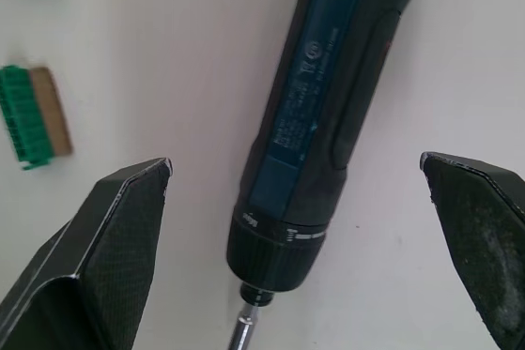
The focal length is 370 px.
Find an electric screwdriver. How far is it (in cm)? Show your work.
Location: (333, 80)
Opposite edges: (262, 123), (352, 151)
Span in the image = √((352 - 262)² + (151 - 123)²) = 94 px
Physical span ≈ 3.3 cm
Distance = focal length · physical span / span in the image = 370 · 3.3 / 94 = 13.0 cm
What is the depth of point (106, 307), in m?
0.064
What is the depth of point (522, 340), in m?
0.065
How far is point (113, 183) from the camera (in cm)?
7.8
